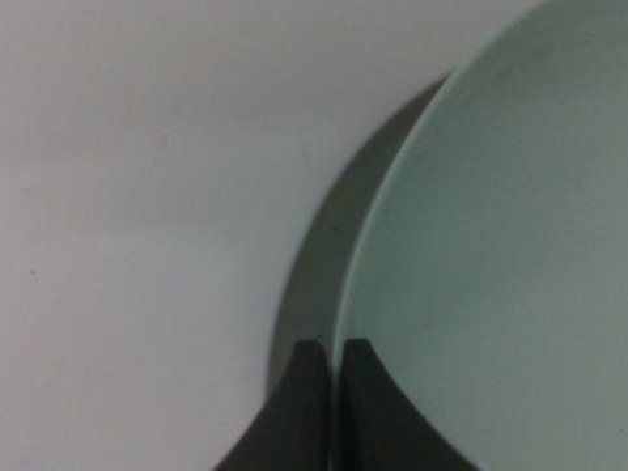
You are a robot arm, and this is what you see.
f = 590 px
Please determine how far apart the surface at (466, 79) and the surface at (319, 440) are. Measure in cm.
10.7 centimeters or so.
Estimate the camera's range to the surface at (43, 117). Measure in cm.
Somewhere near 14.0 centimeters.
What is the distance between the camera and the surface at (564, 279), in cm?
Approximately 16.2 centimeters.
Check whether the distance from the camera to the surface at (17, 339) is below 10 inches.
yes
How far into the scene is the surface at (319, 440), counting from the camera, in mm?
81 millimeters from the camera.
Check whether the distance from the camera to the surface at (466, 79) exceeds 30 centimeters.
no
